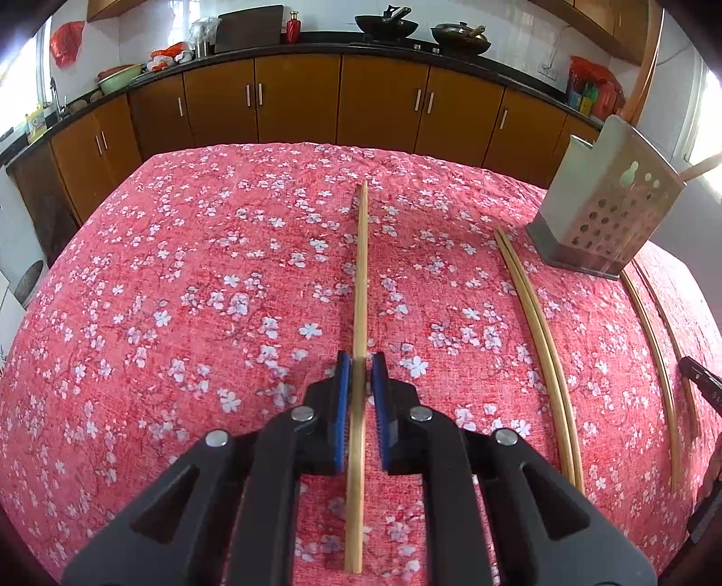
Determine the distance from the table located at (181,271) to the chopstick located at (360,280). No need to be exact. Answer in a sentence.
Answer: Taking depth into account, the table located at (181,271) and the chopstick located at (360,280) are 12 centimeters apart.
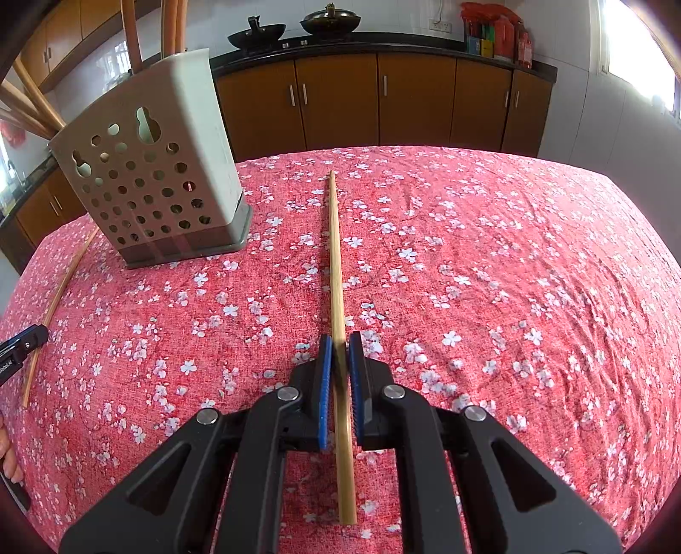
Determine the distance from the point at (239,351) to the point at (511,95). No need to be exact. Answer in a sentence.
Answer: Taking depth into account, the point at (239,351) and the point at (511,95) are 169 centimeters apart.
